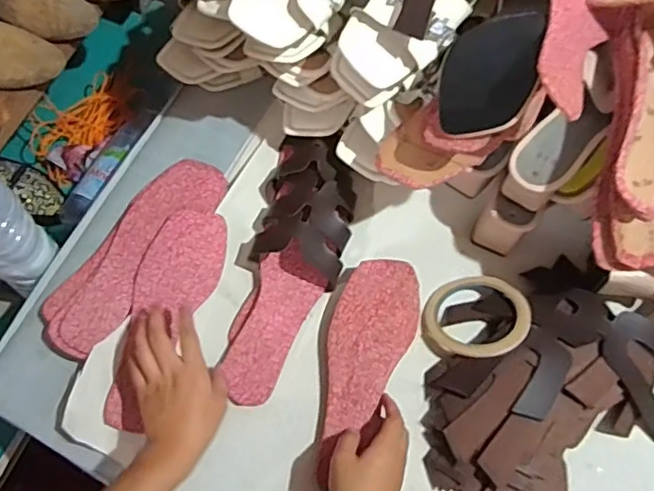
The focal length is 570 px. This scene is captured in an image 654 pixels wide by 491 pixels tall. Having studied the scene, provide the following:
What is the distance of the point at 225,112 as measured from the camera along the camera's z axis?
72.6 centimetres

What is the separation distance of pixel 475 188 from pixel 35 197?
58.9 cm

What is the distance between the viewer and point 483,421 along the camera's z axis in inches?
22.65

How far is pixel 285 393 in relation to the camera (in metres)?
0.592

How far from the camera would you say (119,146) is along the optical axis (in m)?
0.751

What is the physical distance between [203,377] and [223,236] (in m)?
0.169

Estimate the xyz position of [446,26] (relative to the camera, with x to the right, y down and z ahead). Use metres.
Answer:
(0.109, -0.206, 0.555)

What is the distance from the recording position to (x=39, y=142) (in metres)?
0.813

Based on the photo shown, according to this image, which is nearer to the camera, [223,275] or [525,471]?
[525,471]

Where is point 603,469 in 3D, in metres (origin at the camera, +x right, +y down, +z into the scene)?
(0.265, 0.219, 0.606)

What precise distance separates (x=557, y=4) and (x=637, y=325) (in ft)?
1.083

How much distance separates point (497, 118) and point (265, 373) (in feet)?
1.082

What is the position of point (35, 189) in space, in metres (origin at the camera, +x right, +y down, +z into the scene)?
(-0.420, -0.080, 0.767)

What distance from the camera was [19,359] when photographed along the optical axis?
578 millimetres

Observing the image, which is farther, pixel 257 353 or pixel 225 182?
pixel 225 182

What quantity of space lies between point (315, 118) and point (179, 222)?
197mm

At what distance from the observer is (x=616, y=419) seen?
2.028 ft

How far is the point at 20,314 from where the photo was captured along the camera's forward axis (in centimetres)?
60.9

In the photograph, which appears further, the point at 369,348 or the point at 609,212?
the point at 369,348

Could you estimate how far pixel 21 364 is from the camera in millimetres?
576

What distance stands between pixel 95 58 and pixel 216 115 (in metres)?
0.349
